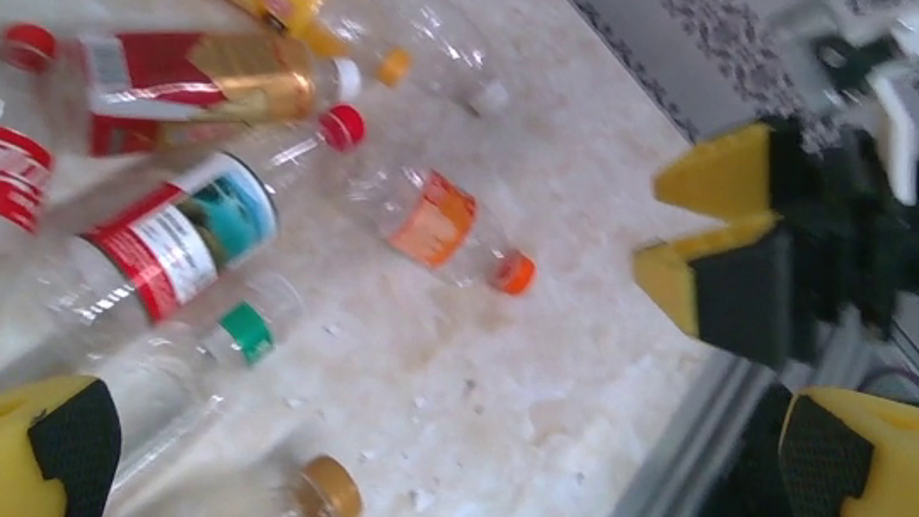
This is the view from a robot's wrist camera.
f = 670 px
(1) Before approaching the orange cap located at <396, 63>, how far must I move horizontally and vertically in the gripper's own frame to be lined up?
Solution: 1.6in left and 3.1in down
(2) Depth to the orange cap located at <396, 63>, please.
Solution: about 19.9in
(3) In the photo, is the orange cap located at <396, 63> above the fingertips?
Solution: yes
